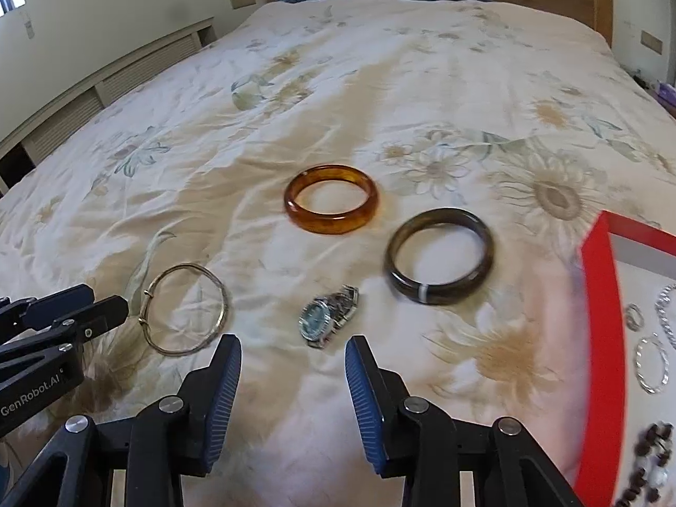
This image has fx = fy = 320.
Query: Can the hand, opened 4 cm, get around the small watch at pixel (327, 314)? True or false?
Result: True
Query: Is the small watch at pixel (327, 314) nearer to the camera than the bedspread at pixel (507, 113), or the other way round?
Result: The small watch
